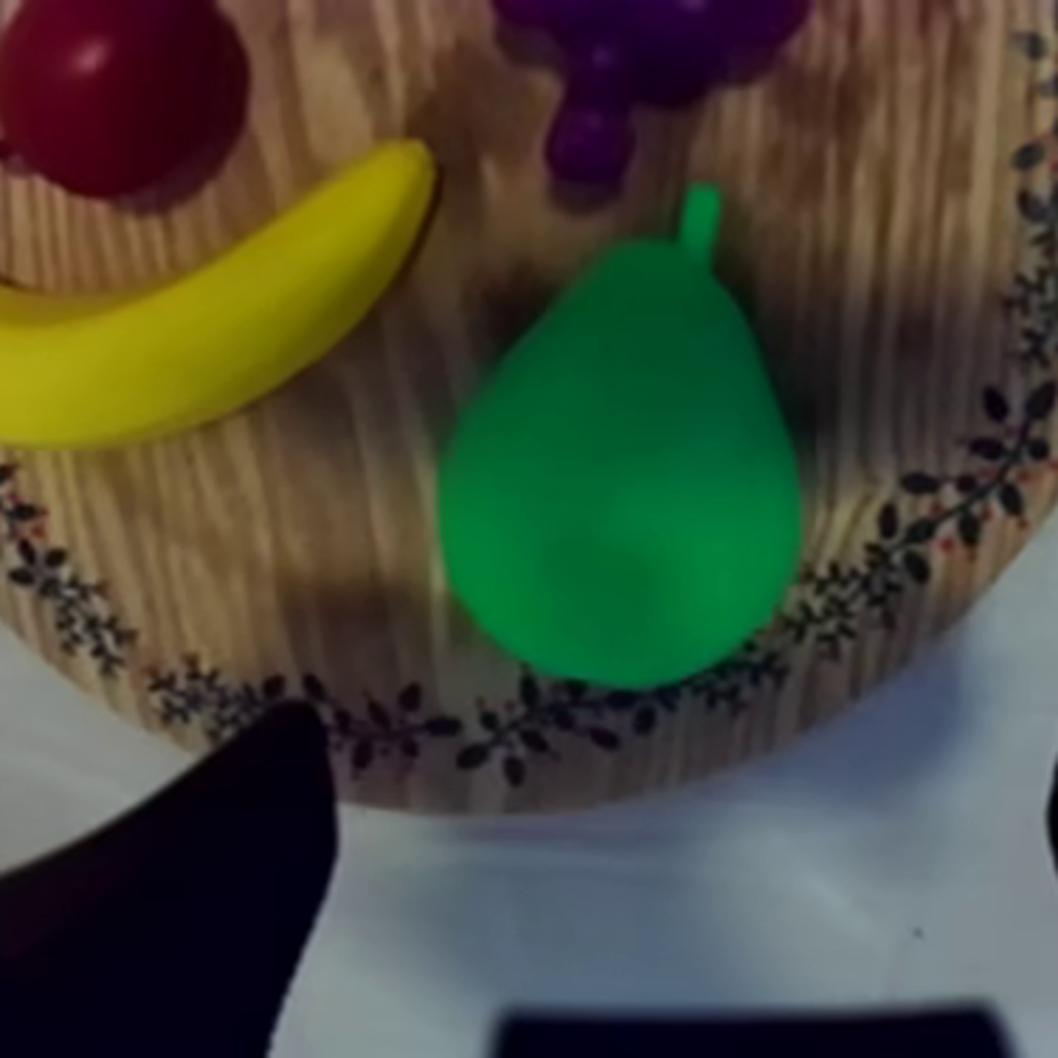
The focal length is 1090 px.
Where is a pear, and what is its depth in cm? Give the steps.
Position in the image: (617, 491)
Edge pixels: (554, 299), (672, 681)
Span in the image = sqrt((672 - 554)^2 + (681 - 299)^2) = 400 px
Actual span ≈ 7.8 cm
Distance from the camera = focal length * actual span / span in the image = 1090 * 7.8 / 400 = 21.3 cm
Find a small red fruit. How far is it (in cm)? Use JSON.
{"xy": [116, 85], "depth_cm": 18.0}
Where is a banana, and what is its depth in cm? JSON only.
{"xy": [130, 327], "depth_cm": 20.3}
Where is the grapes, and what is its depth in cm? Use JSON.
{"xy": [637, 57], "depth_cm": 18.2}
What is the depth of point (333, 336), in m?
0.217
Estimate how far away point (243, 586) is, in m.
0.255
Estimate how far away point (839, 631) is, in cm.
25.6
